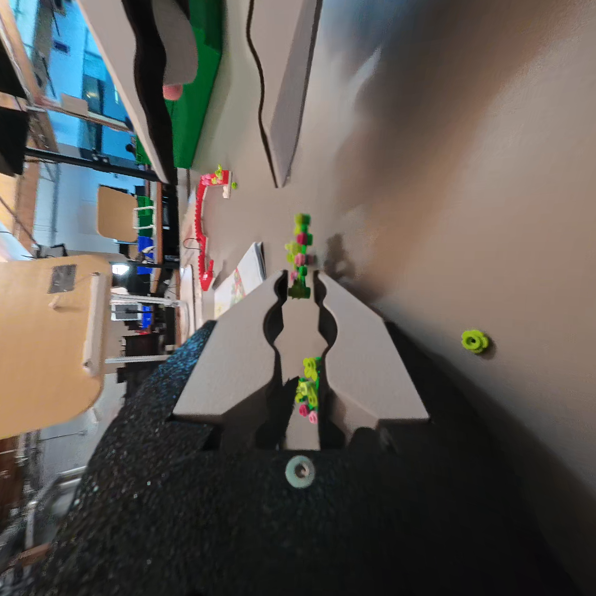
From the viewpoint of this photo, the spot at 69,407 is 15.4 inches away.
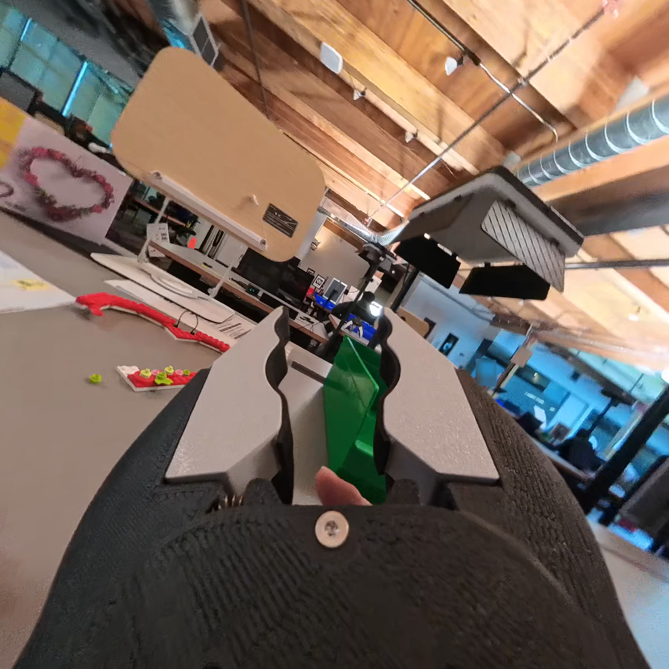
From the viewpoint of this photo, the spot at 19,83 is 98.7 inches away.
